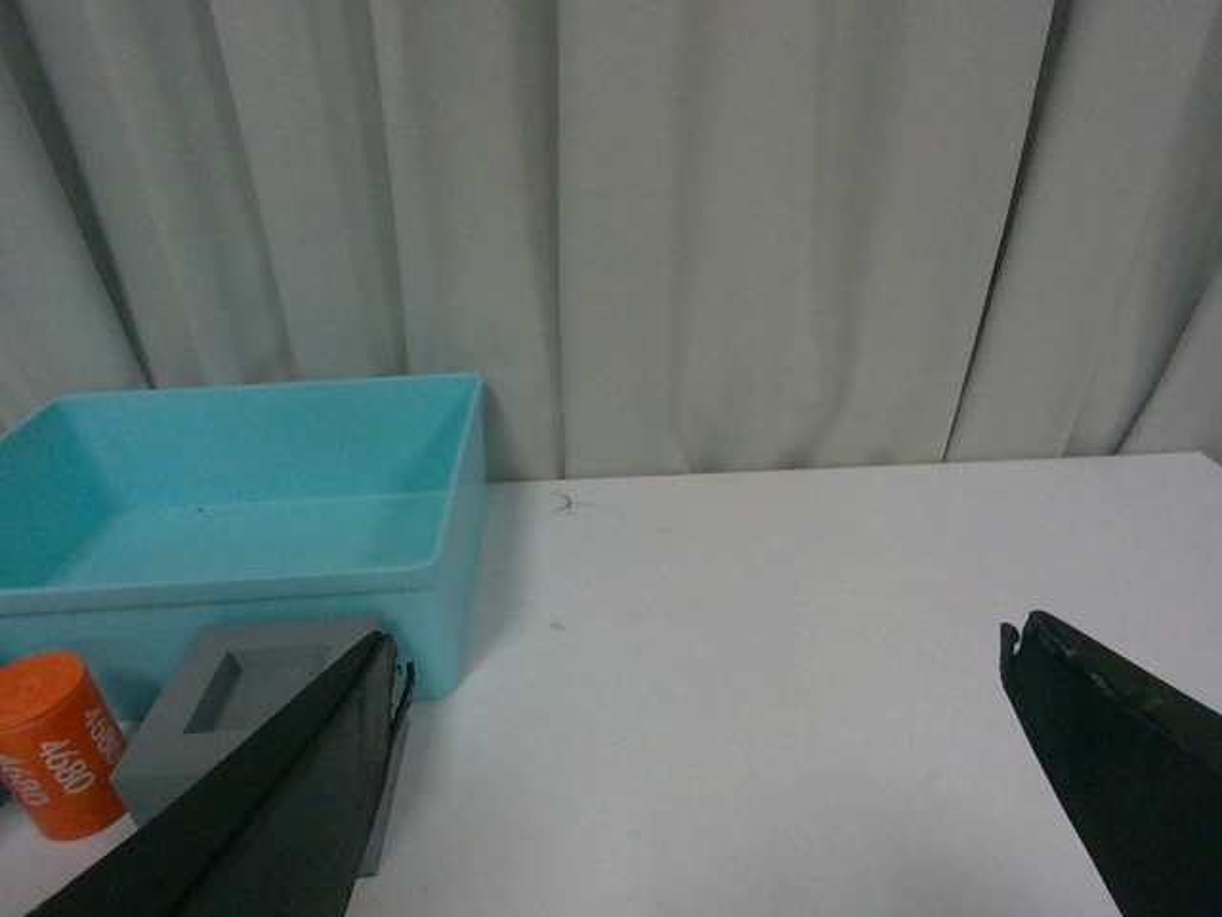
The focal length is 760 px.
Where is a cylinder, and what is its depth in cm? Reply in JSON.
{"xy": [62, 740], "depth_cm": 33.7}
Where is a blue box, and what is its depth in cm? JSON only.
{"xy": [176, 511], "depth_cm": 60.1}
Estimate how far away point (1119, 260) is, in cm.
53.3
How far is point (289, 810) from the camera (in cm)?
7.3
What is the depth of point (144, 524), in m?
0.587
